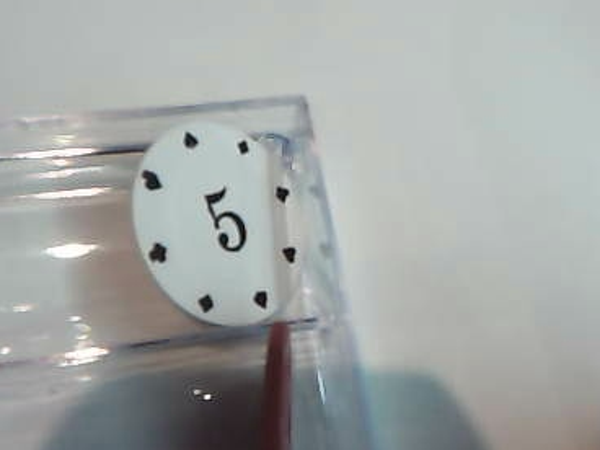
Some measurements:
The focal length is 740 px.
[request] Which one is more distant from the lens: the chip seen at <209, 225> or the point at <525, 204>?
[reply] point at <525, 204>
